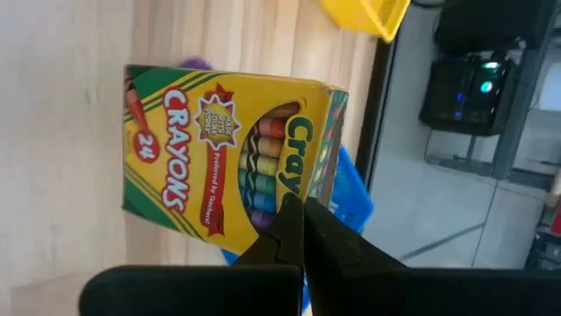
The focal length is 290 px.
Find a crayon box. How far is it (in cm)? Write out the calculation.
Position in the image: (232, 134)
Opposite edges: (221, 246), (237, 73)
Size in the image = √((237 - 221)² + (246 - 73)²) = 174 px
Real size ≈ 7.0 cm
Depth = focal length · real size / size in the image = 290 · 7.0 / 174 = 11.7 cm
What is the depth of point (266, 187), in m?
0.11
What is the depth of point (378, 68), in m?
0.35
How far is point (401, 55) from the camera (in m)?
1.83
